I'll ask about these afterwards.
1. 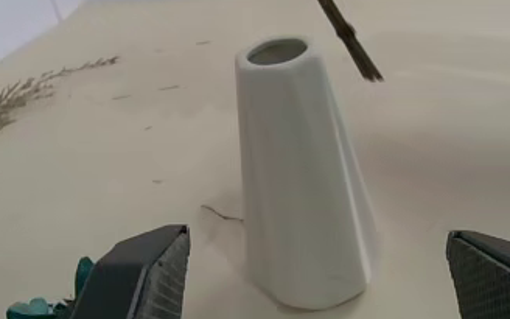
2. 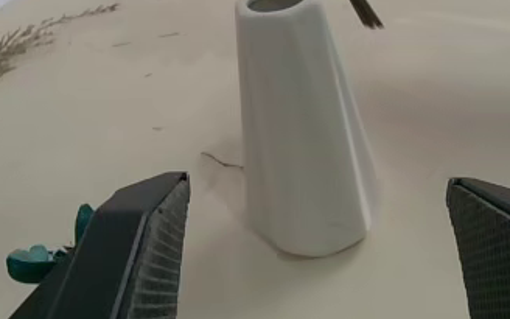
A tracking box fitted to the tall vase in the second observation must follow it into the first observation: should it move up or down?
down

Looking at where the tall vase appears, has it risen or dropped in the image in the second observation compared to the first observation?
risen

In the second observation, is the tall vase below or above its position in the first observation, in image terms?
above

